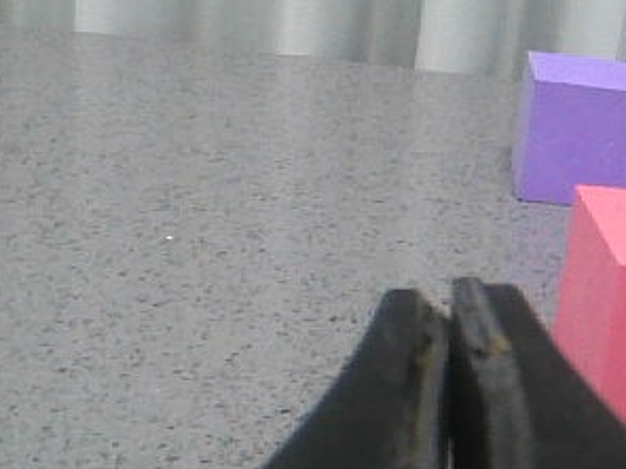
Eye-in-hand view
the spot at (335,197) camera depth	18.5 in.
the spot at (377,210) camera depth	18.1 in.
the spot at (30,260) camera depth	15.4 in.
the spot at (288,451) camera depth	3.4 in.
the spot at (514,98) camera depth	25.9 in.
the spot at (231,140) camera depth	21.0 in.
